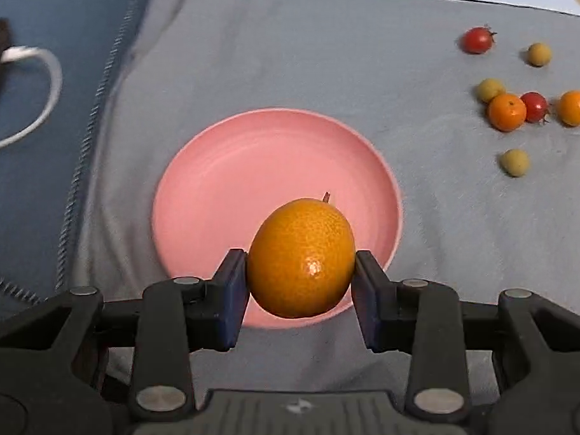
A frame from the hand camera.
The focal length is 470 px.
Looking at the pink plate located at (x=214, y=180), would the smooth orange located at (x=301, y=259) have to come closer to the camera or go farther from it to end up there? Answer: farther
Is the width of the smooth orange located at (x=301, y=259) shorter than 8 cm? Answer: yes
